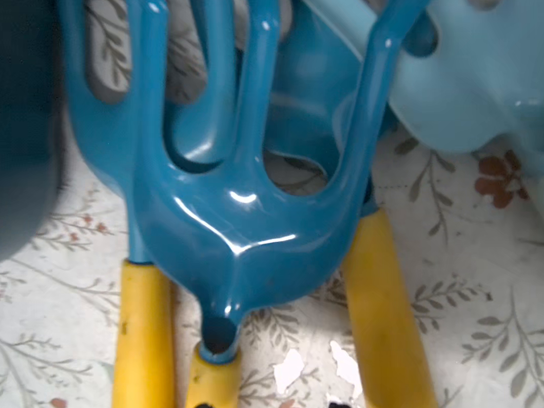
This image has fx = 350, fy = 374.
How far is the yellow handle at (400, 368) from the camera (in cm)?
11.3
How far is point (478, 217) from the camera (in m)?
0.12
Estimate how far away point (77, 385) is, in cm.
15.6
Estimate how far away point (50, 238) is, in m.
0.15
